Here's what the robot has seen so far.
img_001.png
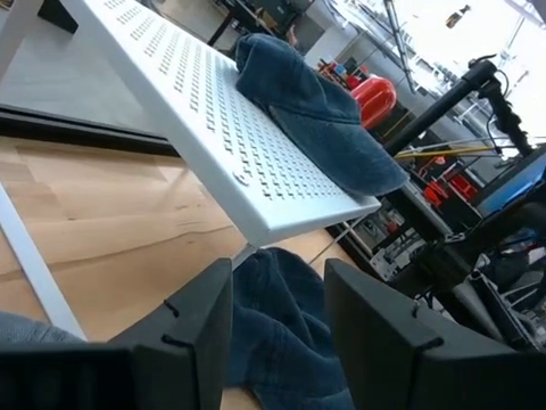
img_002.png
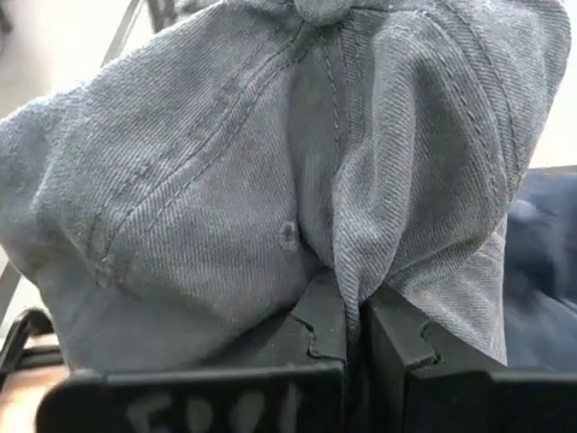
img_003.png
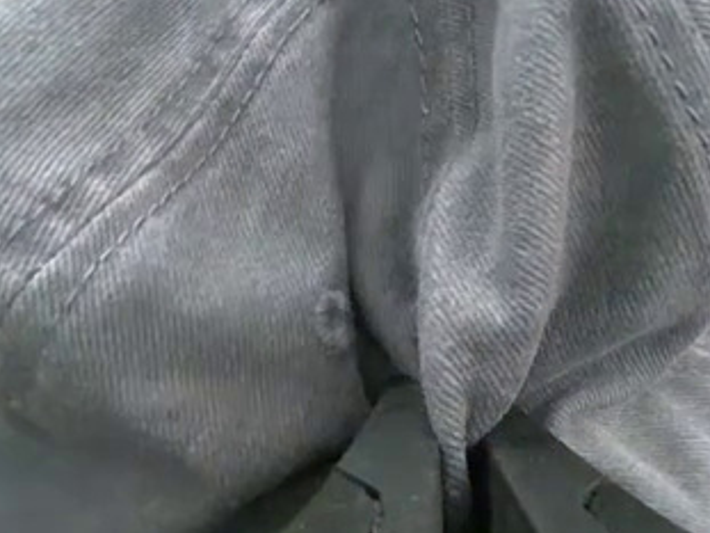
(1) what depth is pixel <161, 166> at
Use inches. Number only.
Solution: 4.0
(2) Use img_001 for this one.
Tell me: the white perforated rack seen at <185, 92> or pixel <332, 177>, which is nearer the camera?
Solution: white perforated rack seen at <185, 92>
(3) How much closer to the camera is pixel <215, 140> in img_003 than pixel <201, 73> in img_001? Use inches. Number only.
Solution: 6.6
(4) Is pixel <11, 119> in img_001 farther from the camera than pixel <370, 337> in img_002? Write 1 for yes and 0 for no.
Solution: 1
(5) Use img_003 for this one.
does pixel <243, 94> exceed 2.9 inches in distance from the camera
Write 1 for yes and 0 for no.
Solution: 1
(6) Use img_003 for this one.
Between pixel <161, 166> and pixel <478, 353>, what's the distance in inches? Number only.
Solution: 1.9
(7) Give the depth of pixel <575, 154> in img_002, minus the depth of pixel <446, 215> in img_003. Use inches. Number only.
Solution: 71.4
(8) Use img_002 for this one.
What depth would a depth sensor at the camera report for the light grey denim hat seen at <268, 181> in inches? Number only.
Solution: 4.3
